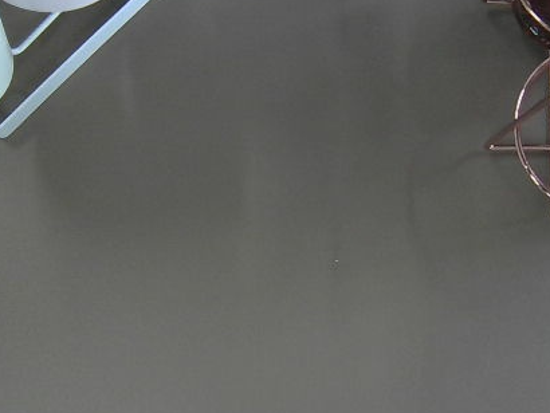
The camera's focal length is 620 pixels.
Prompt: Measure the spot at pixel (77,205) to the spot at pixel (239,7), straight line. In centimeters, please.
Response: 14.9

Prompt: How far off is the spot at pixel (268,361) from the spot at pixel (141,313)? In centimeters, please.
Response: 7.8

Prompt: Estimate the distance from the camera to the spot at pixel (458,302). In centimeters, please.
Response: 35.5

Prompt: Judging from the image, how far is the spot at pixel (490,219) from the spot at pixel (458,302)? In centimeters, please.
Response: 5.2

